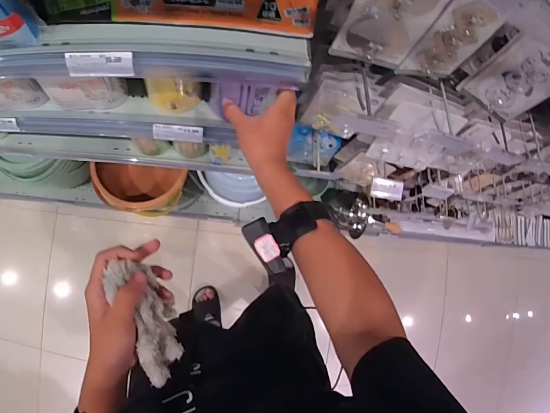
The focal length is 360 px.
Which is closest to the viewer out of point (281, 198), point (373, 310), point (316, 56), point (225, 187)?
point (373, 310)

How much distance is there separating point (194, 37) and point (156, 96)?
0.205 m

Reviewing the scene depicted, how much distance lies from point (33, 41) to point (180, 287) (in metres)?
1.154

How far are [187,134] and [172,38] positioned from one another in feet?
0.775

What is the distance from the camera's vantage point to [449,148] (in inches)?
26.16

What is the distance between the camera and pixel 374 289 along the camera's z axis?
0.374 meters

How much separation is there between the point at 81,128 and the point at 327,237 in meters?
0.541

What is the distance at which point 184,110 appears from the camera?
0.613 metres

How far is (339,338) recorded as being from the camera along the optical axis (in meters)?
0.362

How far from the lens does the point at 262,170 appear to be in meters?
0.431

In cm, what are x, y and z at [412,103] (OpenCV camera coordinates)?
(23.9, -16.5, 56.5)

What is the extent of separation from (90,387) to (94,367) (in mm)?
26

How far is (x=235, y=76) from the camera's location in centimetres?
53.2

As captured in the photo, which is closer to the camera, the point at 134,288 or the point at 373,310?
the point at 134,288

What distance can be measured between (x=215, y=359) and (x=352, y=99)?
1.494 ft

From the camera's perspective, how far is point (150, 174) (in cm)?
126.3

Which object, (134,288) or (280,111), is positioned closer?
(134,288)

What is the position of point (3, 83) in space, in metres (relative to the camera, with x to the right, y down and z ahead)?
(-0.448, -0.217, 0.464)

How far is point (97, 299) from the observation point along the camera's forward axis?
307mm

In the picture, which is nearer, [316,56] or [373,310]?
[373,310]

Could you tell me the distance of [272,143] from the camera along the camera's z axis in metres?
0.435

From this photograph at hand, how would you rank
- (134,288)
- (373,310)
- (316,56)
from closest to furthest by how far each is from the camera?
(134,288), (373,310), (316,56)

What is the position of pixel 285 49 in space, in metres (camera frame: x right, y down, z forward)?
(0.022, -0.194, 0.427)
